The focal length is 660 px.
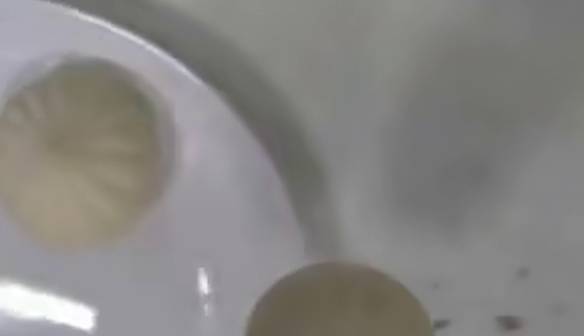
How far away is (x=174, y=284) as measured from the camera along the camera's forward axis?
1.234 feet

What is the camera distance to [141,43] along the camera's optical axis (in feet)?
1.18

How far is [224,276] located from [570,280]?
0.22 m

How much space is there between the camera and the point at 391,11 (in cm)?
39.5

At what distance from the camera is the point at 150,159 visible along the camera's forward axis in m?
0.37

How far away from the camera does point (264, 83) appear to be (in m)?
0.38

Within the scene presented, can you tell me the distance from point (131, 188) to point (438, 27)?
0.20 meters

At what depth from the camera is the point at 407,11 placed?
15.61 inches

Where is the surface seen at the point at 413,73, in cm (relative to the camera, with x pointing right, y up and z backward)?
(7.3, 5.5, -39.7)

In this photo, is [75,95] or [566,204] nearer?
[75,95]

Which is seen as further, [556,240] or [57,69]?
[556,240]

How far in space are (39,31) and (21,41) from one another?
0.01 m

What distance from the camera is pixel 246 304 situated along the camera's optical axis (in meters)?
0.38

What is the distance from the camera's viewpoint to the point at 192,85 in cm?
36.8

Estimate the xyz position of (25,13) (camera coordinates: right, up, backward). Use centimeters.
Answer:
(-13.6, 7.8, -35.1)

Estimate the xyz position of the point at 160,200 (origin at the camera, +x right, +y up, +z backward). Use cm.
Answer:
(-7.4, -1.9, -37.4)

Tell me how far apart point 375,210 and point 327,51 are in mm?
97

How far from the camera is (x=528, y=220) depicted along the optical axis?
41.0cm

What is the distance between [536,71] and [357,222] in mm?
145

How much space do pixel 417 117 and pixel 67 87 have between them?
0.653 ft
